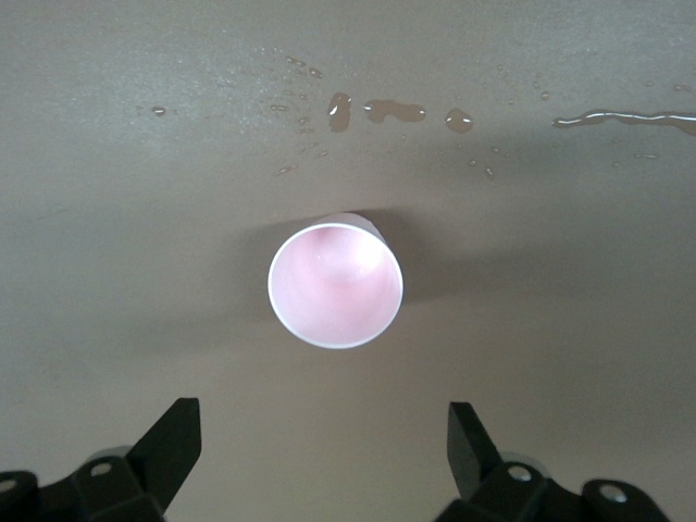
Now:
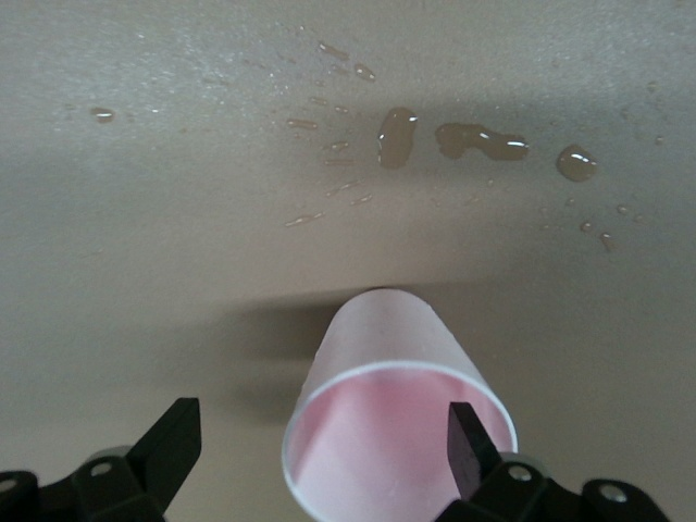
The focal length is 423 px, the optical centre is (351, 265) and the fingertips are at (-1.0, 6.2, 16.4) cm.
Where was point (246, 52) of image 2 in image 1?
[243, 66]
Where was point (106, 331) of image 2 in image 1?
[160, 257]
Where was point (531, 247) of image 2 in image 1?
[436, 179]
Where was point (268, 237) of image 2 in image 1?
[263, 183]
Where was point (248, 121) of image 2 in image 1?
[246, 108]
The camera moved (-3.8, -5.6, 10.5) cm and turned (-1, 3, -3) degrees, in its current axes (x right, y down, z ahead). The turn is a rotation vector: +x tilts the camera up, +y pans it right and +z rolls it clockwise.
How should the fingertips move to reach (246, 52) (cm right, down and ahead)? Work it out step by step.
Same point in image 1: (243, 66)
Lens distortion: small, but there's too little parallax to triangulate reliably
Estimated depth ≈ 17.4 cm
Right of the camera = (x − centre x) × depth ÷ focal length = (246 − 351) × 17.4 ÷ 423 = -4.3 cm
Down from the camera = (y − centre y) × depth ÷ focal length = (52 − 265) × 17.4 ÷ 423 = -8.8 cm
Offset = (right, down, depth) − fingertips = (-4.3, -8.8, 17.4) − (-1.0, 6.2, 16.4) = (-3.3, -15.0, 1.0) cm
Between the fingers? no
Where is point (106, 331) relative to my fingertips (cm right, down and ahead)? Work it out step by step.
Same point in image 1: (160, 257)
Lens distortion: small
With the camera's turn undone = (160, 257) rotated by (1, -3, 3) degrees = (133, 238)
Disparity in y = 238 − 331 = -93 px
Pixels from centre = 238 − 265 = -27 px
Depth = (focal length × move down − pixels from centre × move ahead) ÷ disparity = (423 × (-5.6) − (-27) × 10.5) ÷ (-93) = (-2368.8 − (-283.5)) ÷ (-93) = -2085.3 ÷ (-93) = 22.4 cm
Right of the camera ≈ -13.1 cm
Down from the camera ≈ 3.5 cm
Offset = (right, down, depth) − fingertips = (-13.1, 3.5, 22.4) − (-1.0, 6.2, 16.4) = (-12.1, -2.7, 6.0) cm
Between the fingers? no
